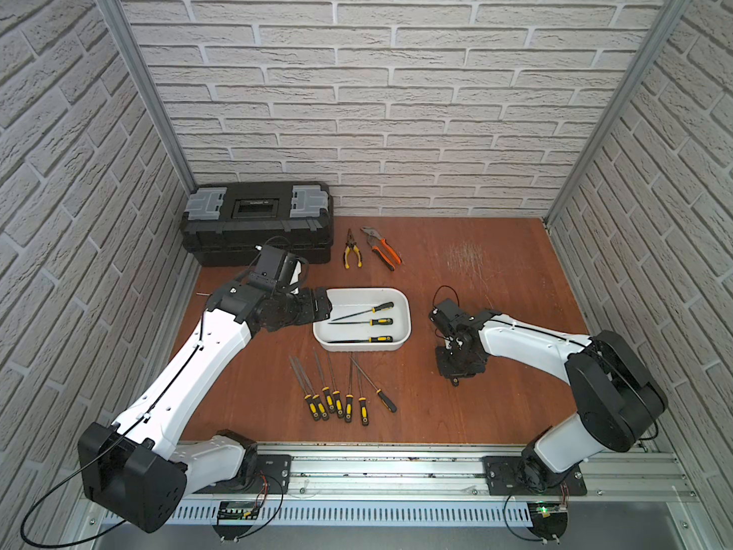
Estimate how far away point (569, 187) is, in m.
1.14
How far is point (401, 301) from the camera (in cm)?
96.2
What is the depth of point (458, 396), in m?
0.86
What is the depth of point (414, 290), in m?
1.05
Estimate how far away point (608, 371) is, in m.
0.52
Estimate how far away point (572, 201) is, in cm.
116.1
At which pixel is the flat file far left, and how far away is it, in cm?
(310, 400), 84.9 cm
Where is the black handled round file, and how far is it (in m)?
(390, 405), 0.840 m
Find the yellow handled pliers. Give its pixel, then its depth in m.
(350, 244), 1.144 m
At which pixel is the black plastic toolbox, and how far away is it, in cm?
(297, 217), 100.1 cm
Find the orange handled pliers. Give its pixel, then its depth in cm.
(375, 241), 116.0 cm
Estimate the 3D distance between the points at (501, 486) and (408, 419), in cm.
22.2
